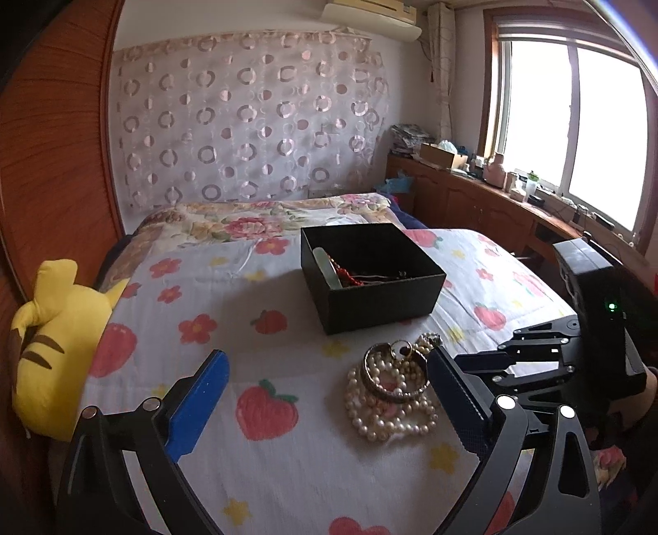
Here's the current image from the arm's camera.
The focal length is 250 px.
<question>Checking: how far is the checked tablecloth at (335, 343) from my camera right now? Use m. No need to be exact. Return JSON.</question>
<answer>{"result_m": null}</answer>
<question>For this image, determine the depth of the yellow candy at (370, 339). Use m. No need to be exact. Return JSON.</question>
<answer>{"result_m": null}</answer>
